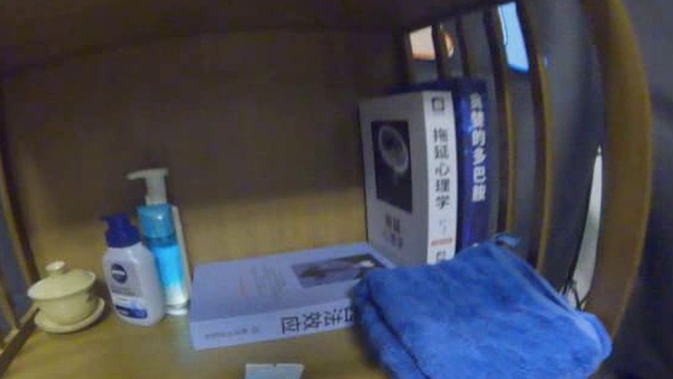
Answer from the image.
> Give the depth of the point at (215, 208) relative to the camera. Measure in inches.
Approximately 18.2 inches.
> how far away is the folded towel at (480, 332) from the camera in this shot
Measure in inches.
Approximately 9.4 inches.
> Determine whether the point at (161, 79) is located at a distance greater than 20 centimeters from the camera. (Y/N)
Y.
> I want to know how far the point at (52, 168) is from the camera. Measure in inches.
Approximately 15.1 inches.
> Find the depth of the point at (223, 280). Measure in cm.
Approximately 40.8 centimeters.
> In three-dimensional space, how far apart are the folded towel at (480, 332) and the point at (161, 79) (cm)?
Approximately 43.6 centimeters.
